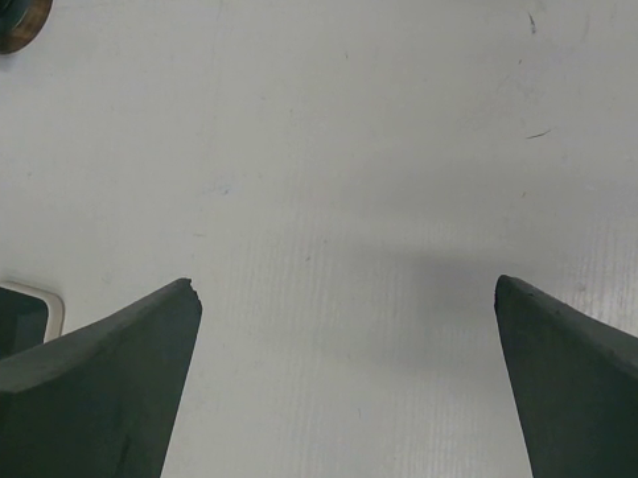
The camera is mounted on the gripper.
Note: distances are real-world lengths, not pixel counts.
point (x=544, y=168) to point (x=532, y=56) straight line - 6.8 cm
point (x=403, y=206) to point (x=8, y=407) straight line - 26.7 cm
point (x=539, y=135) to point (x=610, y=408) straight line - 24.1 cm
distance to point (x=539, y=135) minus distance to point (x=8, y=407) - 22.0 cm
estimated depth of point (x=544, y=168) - 28.9 cm
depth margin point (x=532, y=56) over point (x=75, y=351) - 20.1 cm
